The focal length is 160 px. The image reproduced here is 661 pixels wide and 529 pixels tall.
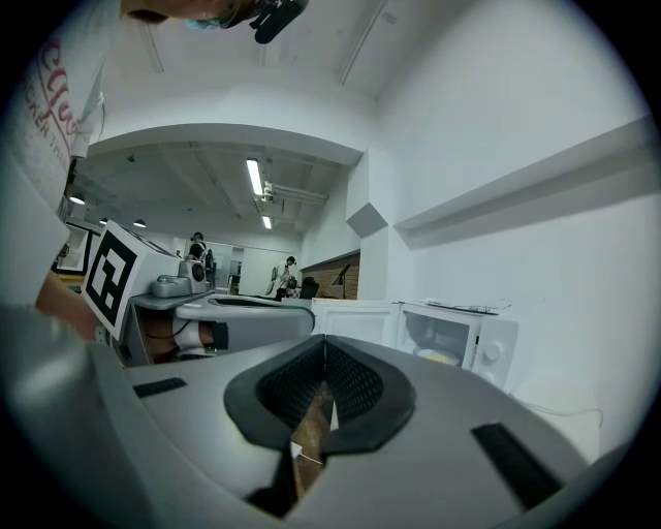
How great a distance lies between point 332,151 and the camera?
1162 millimetres

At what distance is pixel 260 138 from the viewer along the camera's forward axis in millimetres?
1027

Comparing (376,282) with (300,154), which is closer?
(376,282)

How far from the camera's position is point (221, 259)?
5.227 m

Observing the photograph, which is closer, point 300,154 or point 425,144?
point 425,144

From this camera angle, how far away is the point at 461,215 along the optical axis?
669 millimetres

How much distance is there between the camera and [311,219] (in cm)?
476.7

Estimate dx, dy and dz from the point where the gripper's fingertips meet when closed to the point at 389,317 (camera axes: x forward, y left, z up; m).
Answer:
(0.476, -0.248, -0.176)

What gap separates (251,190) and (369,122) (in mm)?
3969

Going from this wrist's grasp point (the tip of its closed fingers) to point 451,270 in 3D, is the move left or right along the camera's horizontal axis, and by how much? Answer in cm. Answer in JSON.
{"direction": "right", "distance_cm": 65.8}

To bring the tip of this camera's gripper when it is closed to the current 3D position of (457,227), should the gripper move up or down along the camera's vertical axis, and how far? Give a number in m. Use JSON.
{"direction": "up", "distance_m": 0.229}

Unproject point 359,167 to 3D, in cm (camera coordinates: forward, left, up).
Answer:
(119.6, -25.6, 78.3)

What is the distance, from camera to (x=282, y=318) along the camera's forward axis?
0.335ft

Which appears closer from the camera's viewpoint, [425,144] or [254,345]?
[254,345]

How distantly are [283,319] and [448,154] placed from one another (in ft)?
3.202

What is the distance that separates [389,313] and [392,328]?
6.6cm

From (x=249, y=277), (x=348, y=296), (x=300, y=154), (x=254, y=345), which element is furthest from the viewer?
(x=249, y=277)

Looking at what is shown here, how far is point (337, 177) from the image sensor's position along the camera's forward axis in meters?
2.770

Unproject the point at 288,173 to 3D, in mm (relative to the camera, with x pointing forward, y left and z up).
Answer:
(3097, 892, 1909)

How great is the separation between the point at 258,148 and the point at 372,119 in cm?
197.5

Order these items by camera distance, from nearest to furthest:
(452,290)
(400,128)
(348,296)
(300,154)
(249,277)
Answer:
(452,290) < (400,128) < (348,296) < (300,154) < (249,277)

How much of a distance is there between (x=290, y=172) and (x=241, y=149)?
3.791ft

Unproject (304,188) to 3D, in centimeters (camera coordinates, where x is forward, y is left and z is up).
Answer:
(354.5, 61.2, 173.4)

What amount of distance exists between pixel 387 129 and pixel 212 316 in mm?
1692

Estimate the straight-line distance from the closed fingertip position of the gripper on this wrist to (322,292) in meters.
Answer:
3.028

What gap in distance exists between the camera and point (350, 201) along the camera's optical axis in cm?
131.6

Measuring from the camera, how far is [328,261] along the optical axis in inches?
113.37
